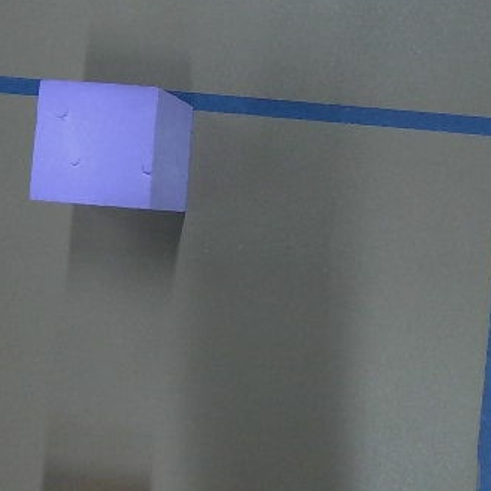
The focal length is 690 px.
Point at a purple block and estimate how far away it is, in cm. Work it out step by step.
Position in the image: (114, 142)
Edges: (35, 139), (188, 151)
Size in pixels = √((188 - 35)² + (151 - 139)²) = 153 px
Real size ≈ 8.0 cm
Depth = focal length · real size / size in pixels = 690 · 8.0 / 153 = 36.1 cm
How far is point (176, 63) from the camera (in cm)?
39.9
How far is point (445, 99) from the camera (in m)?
0.39
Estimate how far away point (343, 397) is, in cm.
38.4
